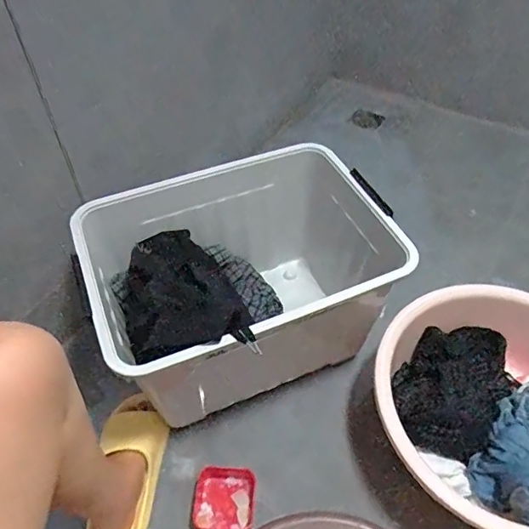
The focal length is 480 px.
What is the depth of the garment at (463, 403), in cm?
77.4
